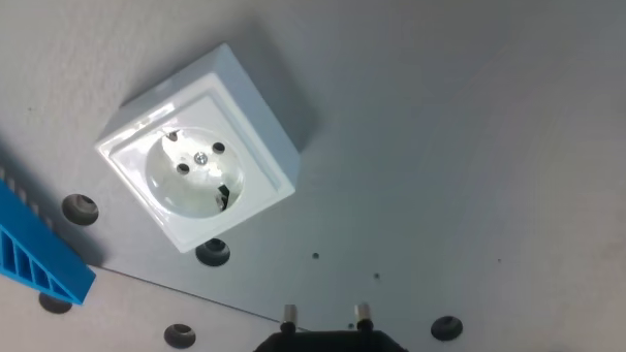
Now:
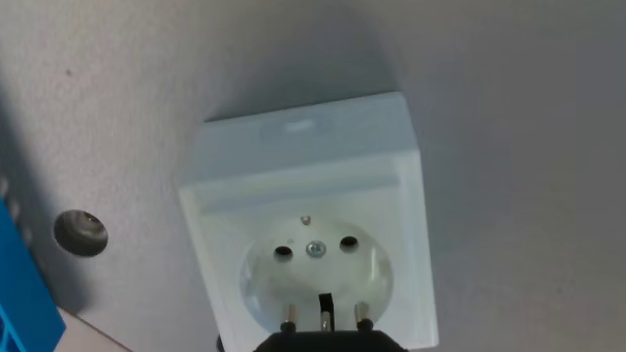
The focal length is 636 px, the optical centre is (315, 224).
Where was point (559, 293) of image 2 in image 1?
[401, 138]
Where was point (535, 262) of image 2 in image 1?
[373, 122]
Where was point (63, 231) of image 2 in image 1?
[70, 213]
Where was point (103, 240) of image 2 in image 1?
[96, 210]
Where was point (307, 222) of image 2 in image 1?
[175, 139]
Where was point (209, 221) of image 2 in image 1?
[117, 158]
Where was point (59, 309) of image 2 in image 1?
[88, 265]
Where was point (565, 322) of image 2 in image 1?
[417, 157]
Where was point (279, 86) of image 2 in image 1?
[152, 68]
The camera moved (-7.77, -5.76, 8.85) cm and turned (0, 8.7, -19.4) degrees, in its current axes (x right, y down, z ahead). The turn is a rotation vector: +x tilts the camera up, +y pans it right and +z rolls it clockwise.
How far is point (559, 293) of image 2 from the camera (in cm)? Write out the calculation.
In image 1: (401, 138)
Lens distortion: small
Without the rotation = (401, 138) rotated by (0, -8.7, 19.4) degrees = (329, 156)
Disparity in x = 329 − 559 = -230 px
Pixels from centre = 329 − 315 = 14 px
Depth = (focal length × move right − pixels from centre × move ahead) ÷ disparity = (636 × (-7.77) − 14 × 8.85) ÷ (-230) = (-4941.72 − 123.9) ÷ (-230) = -5065.62 ÷ (-230) = 22.0 cm
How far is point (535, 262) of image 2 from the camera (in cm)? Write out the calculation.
In image 1: (373, 122)
Lens distortion: small
Without the rotation = (373, 122) rotated by (0, -8.7, 19.4) degrees = (308, 131)
Disparity in x = 308 − 535 = -227 px
Pixels from centre = 308 − 315 = -7 px
Depth = (focal length × move right − pixels from centre × move ahead) ÷ disparity = (636 × (-7.77) − (-7) × 8.85) ÷ (-227) = (-4941.72 − (-61.95)) ÷ (-227) = -4879.77 ÷ (-227) = 21.5 cm
